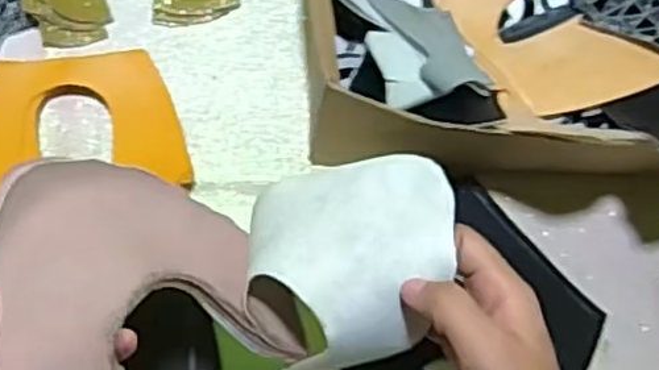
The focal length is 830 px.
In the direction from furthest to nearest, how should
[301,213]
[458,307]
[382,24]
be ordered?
1. [382,24]
2. [301,213]
3. [458,307]

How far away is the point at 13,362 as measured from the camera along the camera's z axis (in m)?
0.37

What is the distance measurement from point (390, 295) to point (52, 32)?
15.46 inches

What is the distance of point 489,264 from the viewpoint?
1.278 ft

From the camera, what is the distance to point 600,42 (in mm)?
594

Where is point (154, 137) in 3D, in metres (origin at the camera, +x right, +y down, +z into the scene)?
(-0.131, -0.036, 0.612)

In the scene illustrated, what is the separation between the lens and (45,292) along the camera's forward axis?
1.244 feet

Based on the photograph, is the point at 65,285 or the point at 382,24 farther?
the point at 382,24

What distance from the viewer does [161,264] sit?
0.41m

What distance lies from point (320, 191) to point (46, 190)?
0.14 m

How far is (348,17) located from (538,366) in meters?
0.32

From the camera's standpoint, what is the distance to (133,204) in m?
0.41

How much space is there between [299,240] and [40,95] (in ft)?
1.00

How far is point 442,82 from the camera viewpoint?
0.56 metres

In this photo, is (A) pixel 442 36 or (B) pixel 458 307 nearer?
(B) pixel 458 307

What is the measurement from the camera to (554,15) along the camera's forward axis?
0.61 metres

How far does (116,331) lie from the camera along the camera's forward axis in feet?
1.27

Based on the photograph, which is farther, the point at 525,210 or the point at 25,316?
the point at 525,210

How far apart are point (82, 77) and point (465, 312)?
0.39 metres

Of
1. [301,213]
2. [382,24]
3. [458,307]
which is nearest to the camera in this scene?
[458,307]

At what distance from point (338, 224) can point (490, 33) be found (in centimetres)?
26.6

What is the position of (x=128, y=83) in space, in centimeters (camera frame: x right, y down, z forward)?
(-15.5, -7.8, 62.3)

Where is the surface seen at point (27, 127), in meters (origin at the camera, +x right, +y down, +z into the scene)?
(-0.228, -0.044, 0.603)
